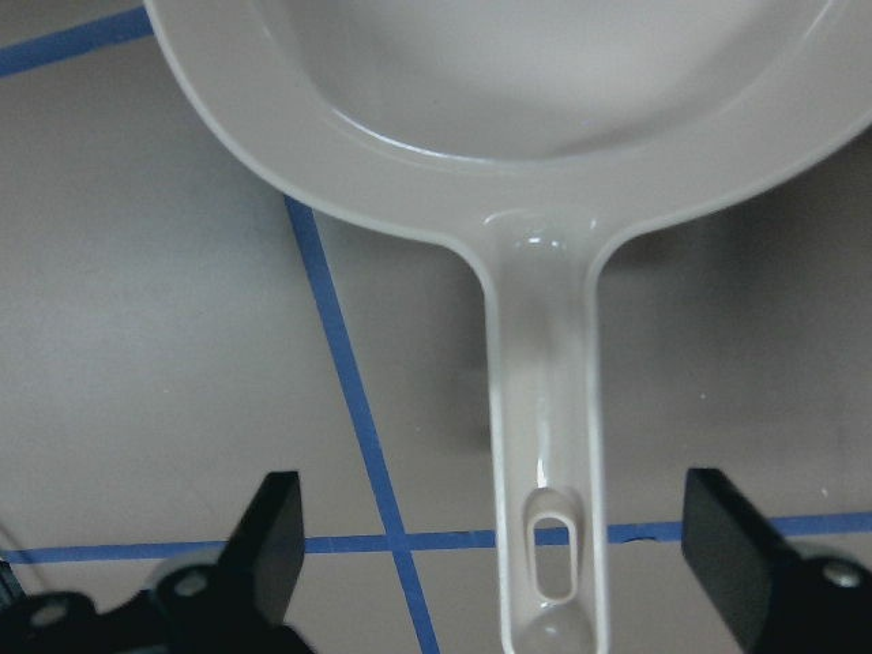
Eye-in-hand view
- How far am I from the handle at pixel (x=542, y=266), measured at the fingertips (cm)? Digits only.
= 6.5
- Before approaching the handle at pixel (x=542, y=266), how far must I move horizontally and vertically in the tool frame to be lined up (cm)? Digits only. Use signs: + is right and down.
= (1.6, -4.9)
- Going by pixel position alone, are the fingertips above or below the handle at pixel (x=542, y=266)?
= below
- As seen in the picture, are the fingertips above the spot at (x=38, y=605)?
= yes
